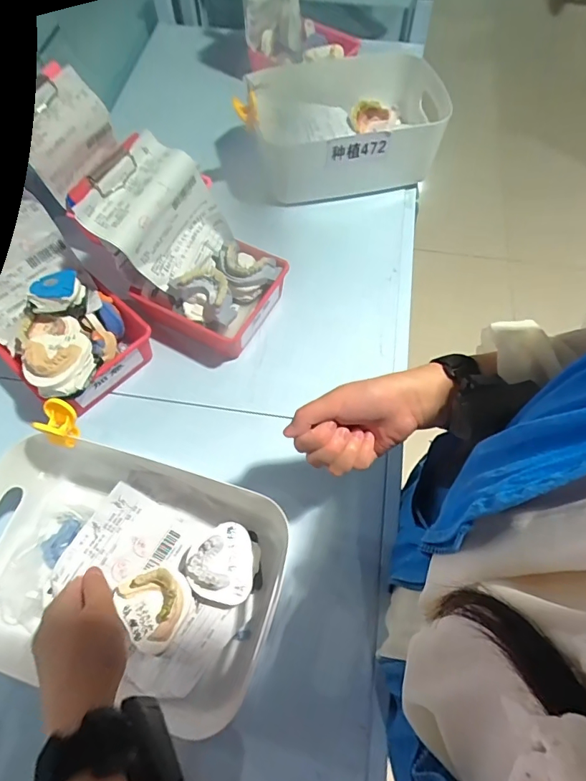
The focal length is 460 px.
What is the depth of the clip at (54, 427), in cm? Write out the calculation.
Edges: (32, 423), (74, 446)
Actual size: about 4.7 cm
Apparent size = sqrt((74 - 32)^2 + (446 - 423)^2) = 48 px
Distance from the camera = focal length * actual size / apparent size = 460 * 4.7 / 48 = 45.0 cm
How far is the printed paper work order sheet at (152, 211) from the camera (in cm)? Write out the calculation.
Edges: (115, 152), (217, 254)
Actual size: about 18.5 cm
Apparent size = sqrt((217 - 115)^2 + (254 - 152)^2) = 144 px
Distance from the camera = focal length * actual size / apparent size = 460 * 18.5 / 144 = 59.1 cm
